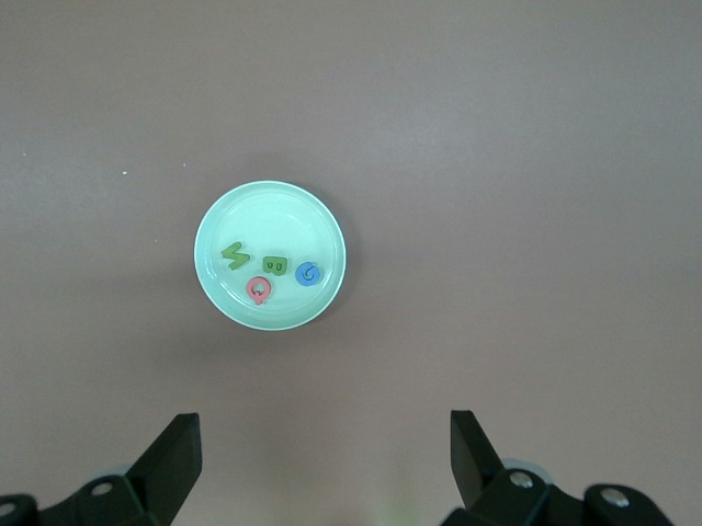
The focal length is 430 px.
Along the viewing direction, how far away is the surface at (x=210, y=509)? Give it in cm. Somewhere near 64.5 cm.
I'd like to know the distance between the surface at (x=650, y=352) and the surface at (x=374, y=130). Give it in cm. approx 49.8 cm
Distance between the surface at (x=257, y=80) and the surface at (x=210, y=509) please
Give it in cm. roughly 62.7 cm
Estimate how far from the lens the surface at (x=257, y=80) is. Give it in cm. Looks like 54.0 cm.
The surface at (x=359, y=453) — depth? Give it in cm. 62.8 cm.
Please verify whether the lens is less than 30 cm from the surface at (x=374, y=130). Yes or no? no
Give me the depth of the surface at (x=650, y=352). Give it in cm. 59.8 cm from the camera.
